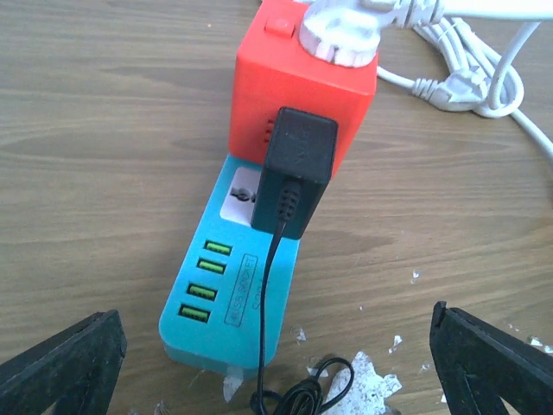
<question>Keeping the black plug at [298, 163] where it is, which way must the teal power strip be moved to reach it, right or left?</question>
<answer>right</answer>
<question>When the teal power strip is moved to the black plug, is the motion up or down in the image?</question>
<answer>up</answer>
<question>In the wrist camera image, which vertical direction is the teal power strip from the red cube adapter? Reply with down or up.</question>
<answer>down</answer>
